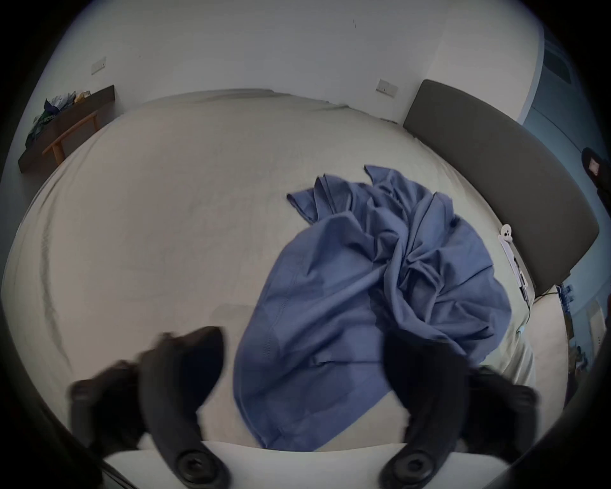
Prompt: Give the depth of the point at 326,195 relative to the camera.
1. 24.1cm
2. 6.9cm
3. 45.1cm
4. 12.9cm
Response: 1. 24.1cm

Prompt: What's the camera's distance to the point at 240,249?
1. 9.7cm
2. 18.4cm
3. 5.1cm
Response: 2. 18.4cm

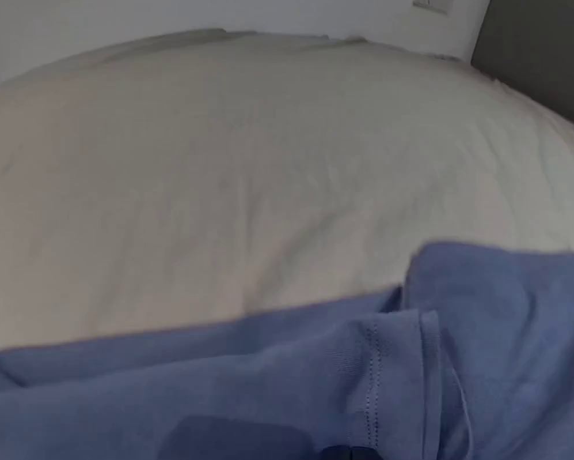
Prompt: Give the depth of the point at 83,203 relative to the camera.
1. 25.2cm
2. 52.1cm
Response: 1. 25.2cm

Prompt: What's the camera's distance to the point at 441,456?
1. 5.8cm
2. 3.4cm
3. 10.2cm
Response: 3. 10.2cm

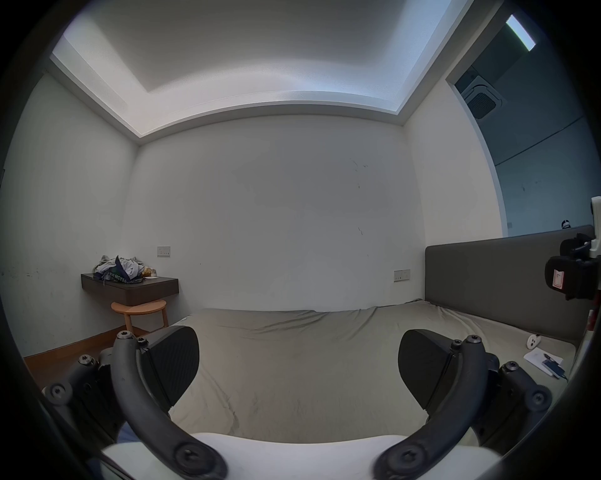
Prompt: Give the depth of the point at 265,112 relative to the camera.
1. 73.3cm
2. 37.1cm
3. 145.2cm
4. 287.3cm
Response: 3. 145.2cm

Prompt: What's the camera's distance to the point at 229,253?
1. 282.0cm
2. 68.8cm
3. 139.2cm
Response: 3. 139.2cm

